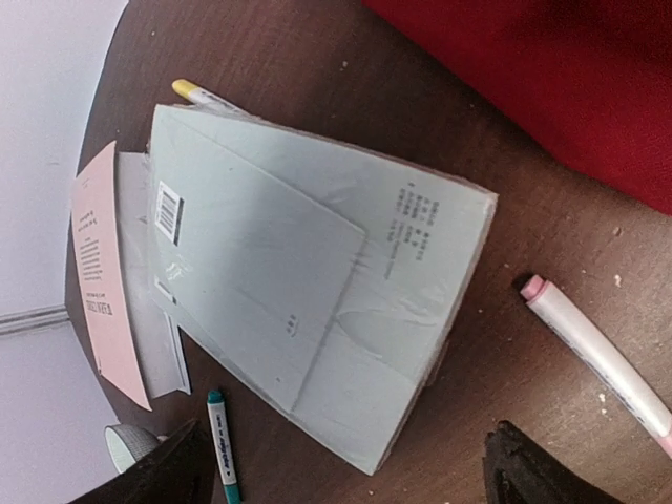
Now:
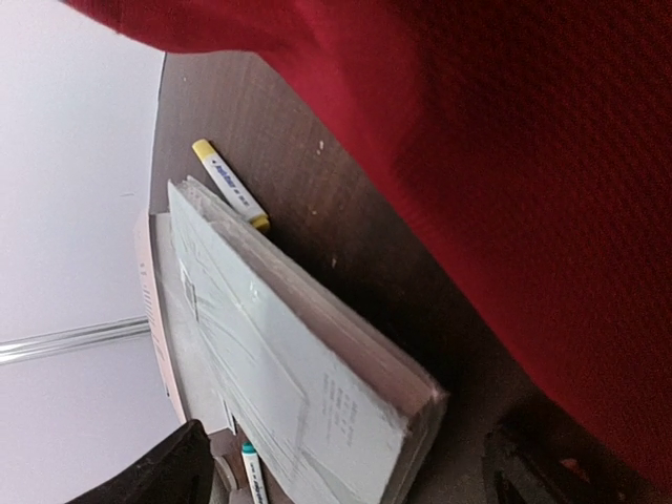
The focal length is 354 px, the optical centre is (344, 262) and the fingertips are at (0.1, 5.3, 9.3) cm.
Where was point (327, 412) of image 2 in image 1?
[395, 234]
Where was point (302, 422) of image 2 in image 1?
[354, 267]
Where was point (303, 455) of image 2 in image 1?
[338, 322]
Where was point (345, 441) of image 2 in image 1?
[415, 255]
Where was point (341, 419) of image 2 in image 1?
[415, 231]
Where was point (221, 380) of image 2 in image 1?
[206, 298]
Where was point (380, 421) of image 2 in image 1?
[470, 197]
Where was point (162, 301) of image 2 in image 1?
[120, 242]
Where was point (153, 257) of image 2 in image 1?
[115, 196]
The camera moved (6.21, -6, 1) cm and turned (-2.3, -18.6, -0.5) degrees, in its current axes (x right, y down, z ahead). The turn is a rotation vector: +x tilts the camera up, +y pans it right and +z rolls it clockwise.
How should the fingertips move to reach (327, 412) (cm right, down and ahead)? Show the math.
Same point in image 1: (395, 234)
Lens distortion: small
Without the rotation = (395, 234) rotated by (2.3, 18.6, 0.5) degrees = (524, 217)
Shift in x = 524 − 327 = 197 px
Pixels from centre = 524 − 344 = 180 px
Depth = (focal length × move right − pixels from centre × move ahead) / shift = (354 × 6.21 − 180 × 1) / 197 = (2198.34 − 180) / 197 = 2018.34 / 197 = 10.2 cm
Right of the camera ≈ -0.5 cm
Down from the camera ≈ 4.6 cm
Offset = (right, down, depth) − fingertips = (-0.5, 4.6, 10.2) − (0.1, 5.3, 9.3) = (-0.6, -0.7, 0.9) cm
Between the fingers? maybe
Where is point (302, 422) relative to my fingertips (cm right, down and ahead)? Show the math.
Same point in image 1: (354, 267)
Lens distortion: small
Without the rotation = (354, 267) rotated by (2.3, 18.6, 0.5) degrees = (474, 253)
Shift in x = 474 − 302 = 172 px
Pixels from centre = 474 − 344 = 130 px
Depth = (focal length × move right − pixels from centre × move ahead) / shift = (354 × 6.21 − 130 × 1) / 172 = (2198.34 − 130) / 172 = 2068.34 / 172 = 12.0 cm
Right of the camera ≈ -1.5 cm
Down from the camera ≈ 5.8 cm
Offset = (right, down, depth) − fingertips = (-1.5, 5.8, 12.0) − (0.1, 5.3, 9.3) = (-1.6, 0.5, 2.7) cm
Between the fingers? no
